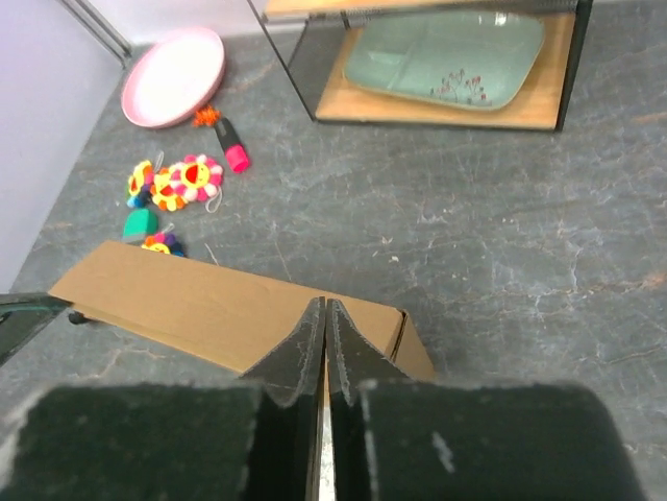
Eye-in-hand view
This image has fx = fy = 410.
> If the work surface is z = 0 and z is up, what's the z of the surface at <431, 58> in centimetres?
2.7
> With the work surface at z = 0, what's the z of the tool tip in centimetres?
26.9
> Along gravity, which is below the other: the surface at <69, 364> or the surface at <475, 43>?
surface at <69, 364>
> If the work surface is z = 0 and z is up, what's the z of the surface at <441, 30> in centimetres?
3.3
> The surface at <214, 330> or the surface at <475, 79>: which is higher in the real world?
surface at <214, 330>
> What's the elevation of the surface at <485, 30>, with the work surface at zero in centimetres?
3.4
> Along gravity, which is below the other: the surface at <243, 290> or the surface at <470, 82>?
surface at <470, 82>
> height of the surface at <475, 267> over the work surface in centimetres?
0.0
